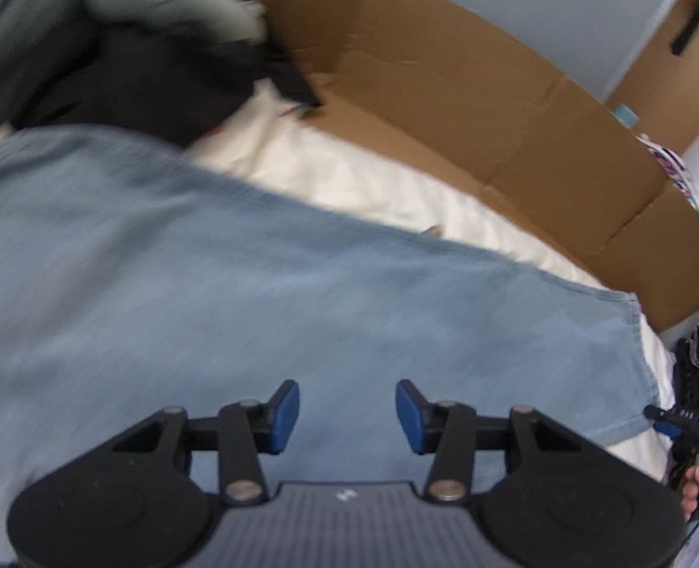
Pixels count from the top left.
(1) Looking at this photo, what's the depth of pixel <565, 373>?
Solution: about 31.0 cm
(2) How much distance separates the camera from pixel <290, 164>?
Solution: about 32.8 cm
(3) Tell me the distance from the viewpoint to pixel <379, 172>.
Solution: about 37.3 cm
